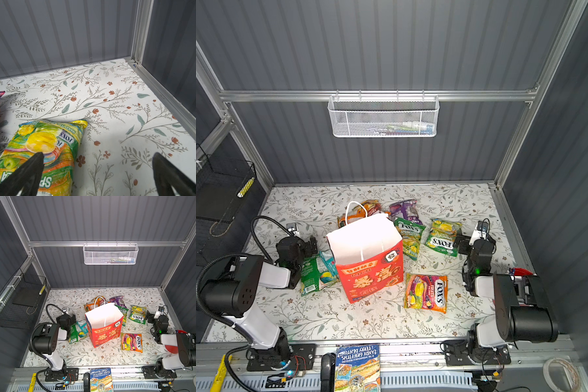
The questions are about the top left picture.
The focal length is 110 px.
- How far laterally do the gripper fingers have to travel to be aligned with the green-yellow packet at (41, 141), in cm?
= 8.9 left
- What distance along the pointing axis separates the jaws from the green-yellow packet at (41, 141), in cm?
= 6.7
